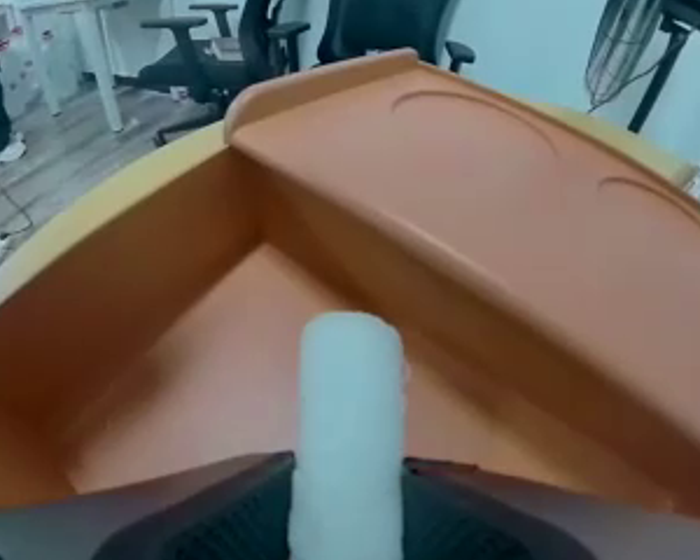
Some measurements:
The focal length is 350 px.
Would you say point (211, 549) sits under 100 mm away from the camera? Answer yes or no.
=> yes
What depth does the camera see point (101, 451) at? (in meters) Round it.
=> 0.11 m from the camera.
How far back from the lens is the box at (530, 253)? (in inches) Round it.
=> Looks like 4 in.
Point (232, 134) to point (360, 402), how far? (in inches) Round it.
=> Roughly 5 in in a straight line.
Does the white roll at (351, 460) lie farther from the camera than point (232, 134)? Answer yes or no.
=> no
